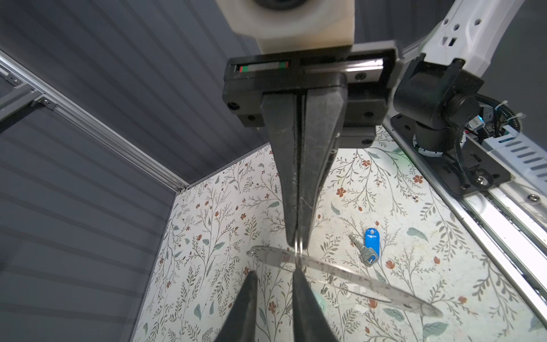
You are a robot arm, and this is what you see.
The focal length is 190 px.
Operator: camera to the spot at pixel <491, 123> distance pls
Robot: 31.9 centimeters.
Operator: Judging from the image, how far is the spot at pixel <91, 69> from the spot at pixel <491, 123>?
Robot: Around 86.7 centimeters, point to point.
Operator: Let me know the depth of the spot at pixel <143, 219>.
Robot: Estimated at 63.5 centimeters.
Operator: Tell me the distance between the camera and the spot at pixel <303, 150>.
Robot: Depth: 10.4 centimeters.
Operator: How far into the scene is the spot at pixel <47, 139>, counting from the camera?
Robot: It's roughly 49.1 centimeters from the lens.
